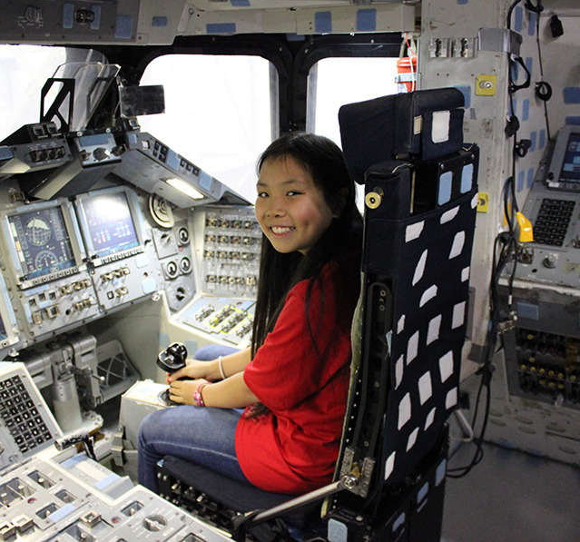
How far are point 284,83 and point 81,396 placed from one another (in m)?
2.55

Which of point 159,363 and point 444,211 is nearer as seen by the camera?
point 444,211

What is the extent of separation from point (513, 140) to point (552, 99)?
0.63 metres

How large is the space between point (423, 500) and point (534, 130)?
6.75 ft

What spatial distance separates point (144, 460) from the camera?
212cm

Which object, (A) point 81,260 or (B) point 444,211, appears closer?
(B) point 444,211

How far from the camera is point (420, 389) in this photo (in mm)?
1695

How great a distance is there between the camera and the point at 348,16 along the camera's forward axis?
294cm

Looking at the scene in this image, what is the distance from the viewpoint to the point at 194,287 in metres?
4.14

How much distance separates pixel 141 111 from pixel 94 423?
6.25 feet

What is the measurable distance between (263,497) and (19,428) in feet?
5.03

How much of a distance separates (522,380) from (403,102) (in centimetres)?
221

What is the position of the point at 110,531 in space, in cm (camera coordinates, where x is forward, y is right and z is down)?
(194, -61, 89)

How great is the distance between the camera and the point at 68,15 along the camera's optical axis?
8.55 feet

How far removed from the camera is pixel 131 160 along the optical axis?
3.32 meters

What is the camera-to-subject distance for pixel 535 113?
119 inches

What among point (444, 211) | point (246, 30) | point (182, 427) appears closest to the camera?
point (444, 211)

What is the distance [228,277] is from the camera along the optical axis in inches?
159

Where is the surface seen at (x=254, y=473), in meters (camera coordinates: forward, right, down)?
(1.82, -0.11, 0.65)

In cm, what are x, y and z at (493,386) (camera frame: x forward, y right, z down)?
(316, 112, 64)

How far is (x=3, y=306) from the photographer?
9.74 feet

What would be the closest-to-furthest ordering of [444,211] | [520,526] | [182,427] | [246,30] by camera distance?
[444,211] → [182,427] → [520,526] → [246,30]

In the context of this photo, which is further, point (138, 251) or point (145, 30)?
point (138, 251)
